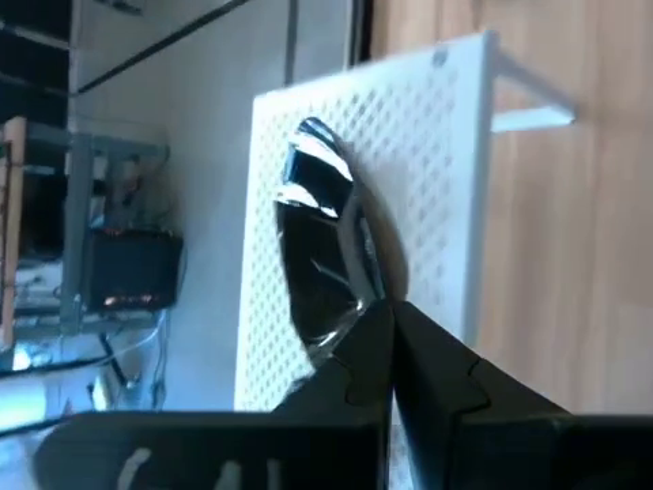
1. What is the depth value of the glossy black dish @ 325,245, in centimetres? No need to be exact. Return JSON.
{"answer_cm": 30}
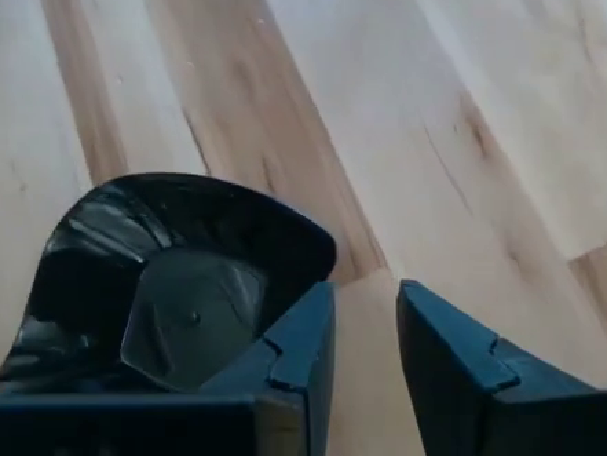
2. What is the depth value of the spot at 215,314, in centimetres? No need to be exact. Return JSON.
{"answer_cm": 13}
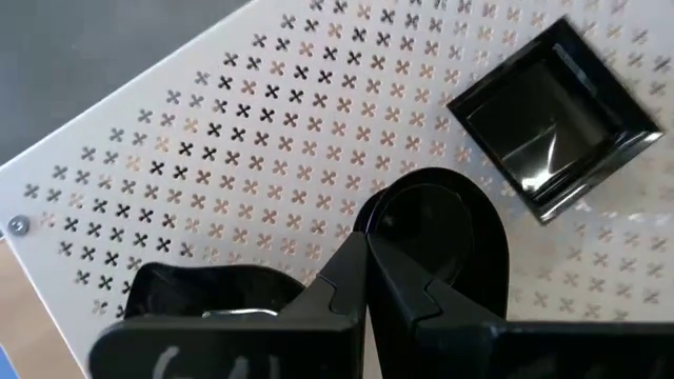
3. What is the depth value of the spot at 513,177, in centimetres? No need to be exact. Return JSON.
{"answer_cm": 14}
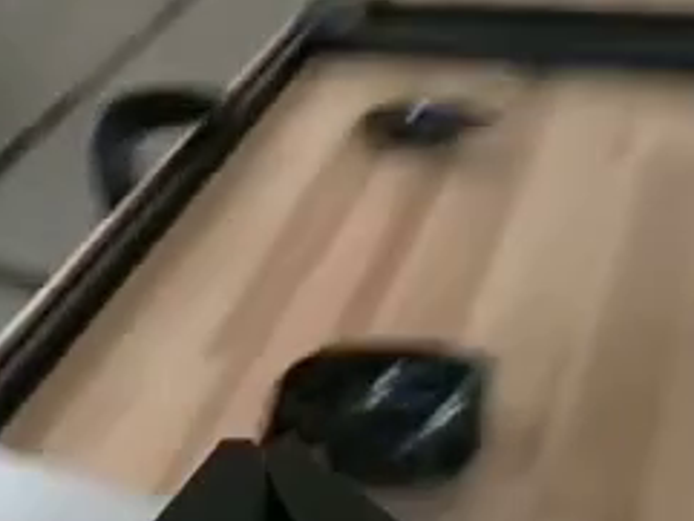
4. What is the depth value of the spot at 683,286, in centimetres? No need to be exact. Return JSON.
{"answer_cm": 49}
